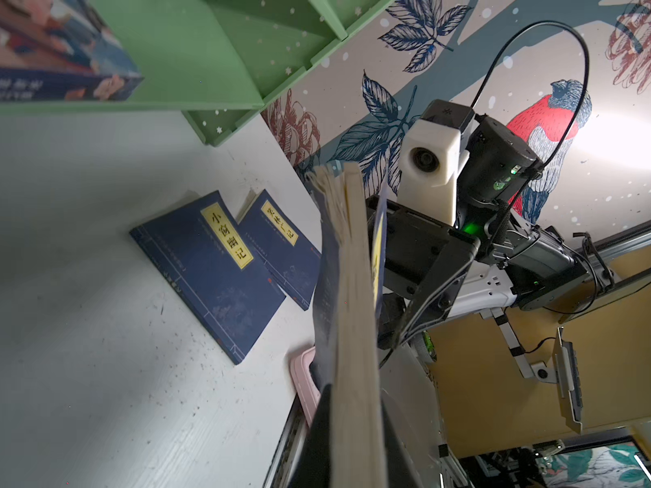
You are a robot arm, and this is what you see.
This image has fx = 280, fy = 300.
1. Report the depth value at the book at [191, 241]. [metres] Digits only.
0.340
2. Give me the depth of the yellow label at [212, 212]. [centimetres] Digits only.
38.2
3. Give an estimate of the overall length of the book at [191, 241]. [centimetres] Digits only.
18.1
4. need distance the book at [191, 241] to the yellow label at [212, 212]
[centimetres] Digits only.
5.7
